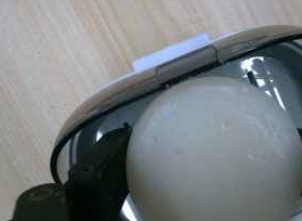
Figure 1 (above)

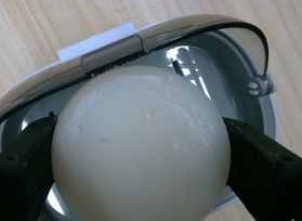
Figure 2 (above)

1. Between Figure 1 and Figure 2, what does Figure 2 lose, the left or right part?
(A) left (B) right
(A) left
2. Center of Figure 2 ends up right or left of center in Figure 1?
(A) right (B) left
(A) right
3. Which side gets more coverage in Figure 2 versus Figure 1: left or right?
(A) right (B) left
(A) right
